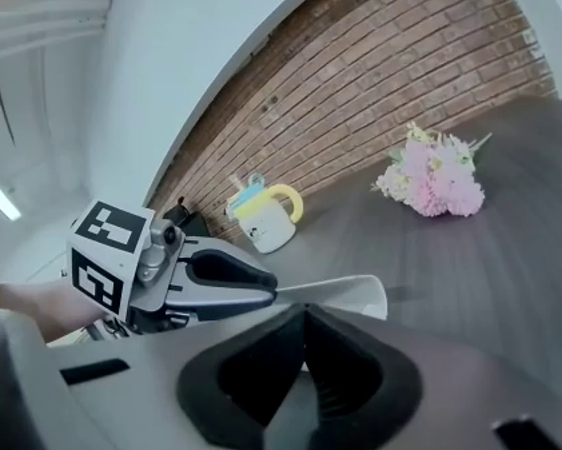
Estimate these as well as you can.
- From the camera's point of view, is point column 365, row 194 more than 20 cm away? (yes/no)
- yes
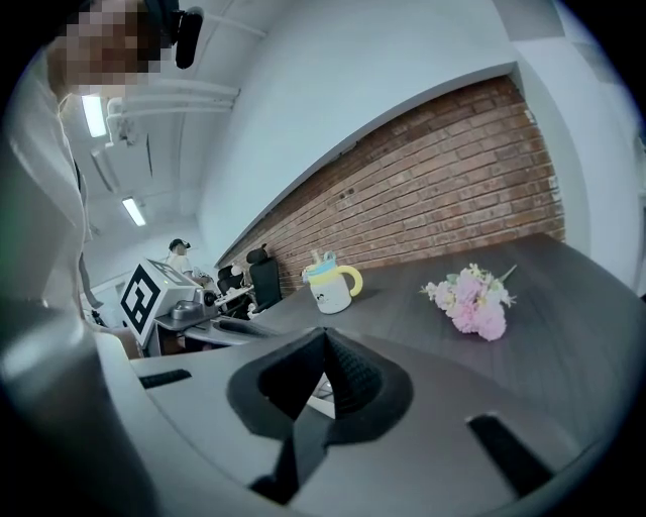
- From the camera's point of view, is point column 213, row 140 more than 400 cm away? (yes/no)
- no
